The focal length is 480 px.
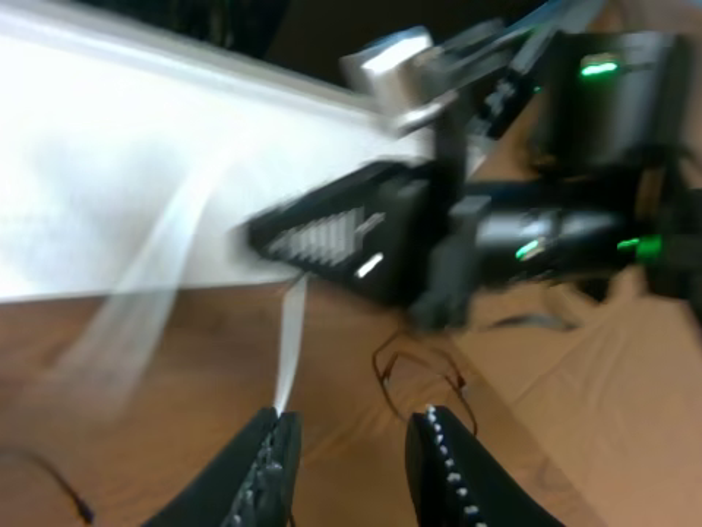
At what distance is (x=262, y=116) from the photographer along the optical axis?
65.4 centimetres

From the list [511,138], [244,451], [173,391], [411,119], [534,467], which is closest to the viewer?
[244,451]

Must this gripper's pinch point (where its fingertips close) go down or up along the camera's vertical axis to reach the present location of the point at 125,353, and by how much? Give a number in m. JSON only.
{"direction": "down", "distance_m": 0.091}

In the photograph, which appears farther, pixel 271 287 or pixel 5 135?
pixel 271 287

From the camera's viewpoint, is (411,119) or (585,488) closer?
(411,119)

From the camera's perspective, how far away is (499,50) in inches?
8.70

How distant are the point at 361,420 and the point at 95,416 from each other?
39.9 centimetres

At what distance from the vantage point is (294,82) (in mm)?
673

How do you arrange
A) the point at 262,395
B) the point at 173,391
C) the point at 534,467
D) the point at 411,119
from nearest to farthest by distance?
the point at 411,119 < the point at 173,391 < the point at 262,395 < the point at 534,467

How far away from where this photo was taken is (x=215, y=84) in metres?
0.581

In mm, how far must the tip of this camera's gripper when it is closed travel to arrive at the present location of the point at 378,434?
732

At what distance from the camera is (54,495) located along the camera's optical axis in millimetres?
493

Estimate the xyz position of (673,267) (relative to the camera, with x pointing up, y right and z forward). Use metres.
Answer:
(-0.002, 0.148, 0.215)

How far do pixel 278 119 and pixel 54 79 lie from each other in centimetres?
27.8

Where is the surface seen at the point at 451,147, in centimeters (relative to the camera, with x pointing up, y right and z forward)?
(5.5, 4.7, 22.3)

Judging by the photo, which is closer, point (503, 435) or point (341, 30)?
point (341, 30)

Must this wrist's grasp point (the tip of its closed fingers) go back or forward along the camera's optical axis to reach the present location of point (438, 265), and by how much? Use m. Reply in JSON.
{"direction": "forward", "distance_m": 0.123}

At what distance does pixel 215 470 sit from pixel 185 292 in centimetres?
78.8

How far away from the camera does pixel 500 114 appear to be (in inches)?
40.93

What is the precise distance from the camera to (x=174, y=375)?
67.6cm

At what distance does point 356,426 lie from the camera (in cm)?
77.3

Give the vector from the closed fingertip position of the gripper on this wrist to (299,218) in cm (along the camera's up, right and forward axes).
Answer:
(5.5, -2.4, 13.0)

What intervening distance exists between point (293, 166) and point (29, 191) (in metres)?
0.355

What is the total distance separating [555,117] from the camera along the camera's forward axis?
228mm

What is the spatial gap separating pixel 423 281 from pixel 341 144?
59.4 cm

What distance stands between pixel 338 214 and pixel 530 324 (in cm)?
87.3

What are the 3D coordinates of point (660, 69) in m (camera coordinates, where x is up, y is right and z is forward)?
(0.088, 0.140, 0.212)
